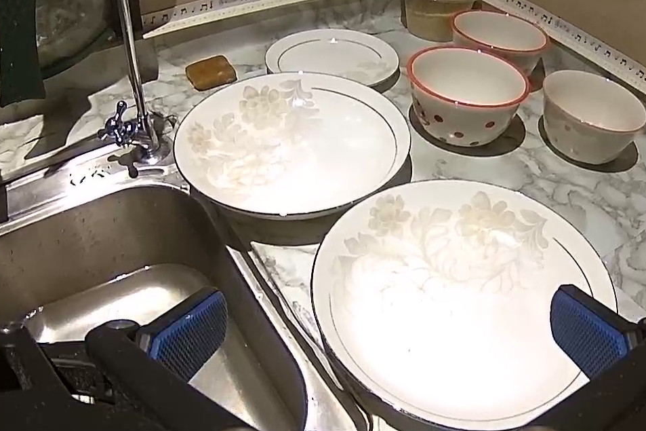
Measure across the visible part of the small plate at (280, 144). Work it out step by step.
Physical size ~ 20.4 cm
Edges: (175, 143), (409, 148)
Apparent size = sqrt((409 - 175)**2 + (148 - 143)**2) = 234 px
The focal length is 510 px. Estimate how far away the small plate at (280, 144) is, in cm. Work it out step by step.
Depth = focal length * physical size / apparent size = 510 * 20.4 / 234 = 44.5 cm
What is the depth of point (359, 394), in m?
0.29
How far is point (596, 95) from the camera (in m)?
0.53
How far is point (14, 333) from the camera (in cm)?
7.6
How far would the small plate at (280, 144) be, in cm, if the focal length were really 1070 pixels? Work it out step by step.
Depth = focal length * physical size / apparent size = 1070 * 20.4 / 234 = 93.3 cm
